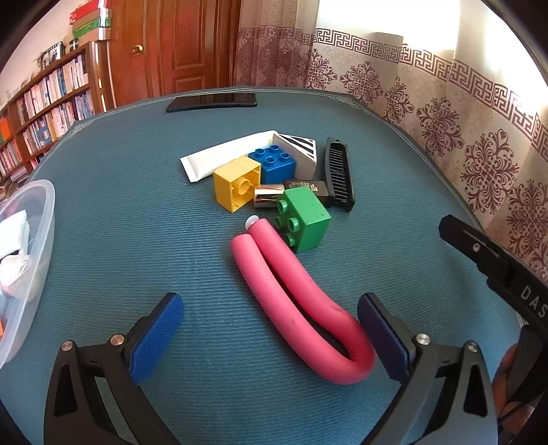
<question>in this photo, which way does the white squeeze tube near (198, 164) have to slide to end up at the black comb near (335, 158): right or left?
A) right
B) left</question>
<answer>A) right</answer>
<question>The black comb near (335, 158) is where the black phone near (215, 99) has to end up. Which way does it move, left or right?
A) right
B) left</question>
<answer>A) right</answer>
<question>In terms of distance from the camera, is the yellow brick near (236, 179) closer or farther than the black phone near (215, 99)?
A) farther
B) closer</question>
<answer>B) closer</answer>
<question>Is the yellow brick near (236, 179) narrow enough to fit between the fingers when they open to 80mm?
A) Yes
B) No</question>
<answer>A) Yes</answer>
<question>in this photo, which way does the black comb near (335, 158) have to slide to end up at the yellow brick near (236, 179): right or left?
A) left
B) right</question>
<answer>A) left</answer>
